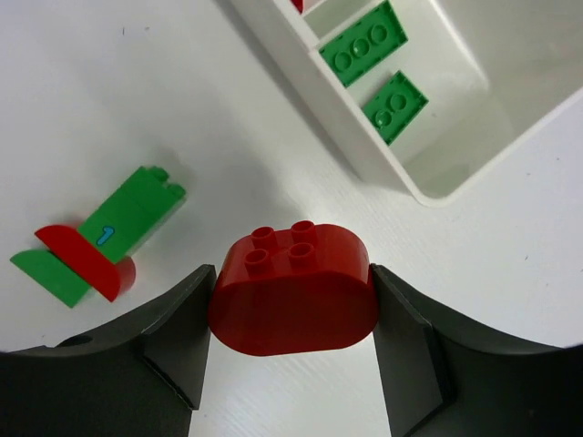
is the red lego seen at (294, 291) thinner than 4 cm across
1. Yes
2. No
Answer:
2. No
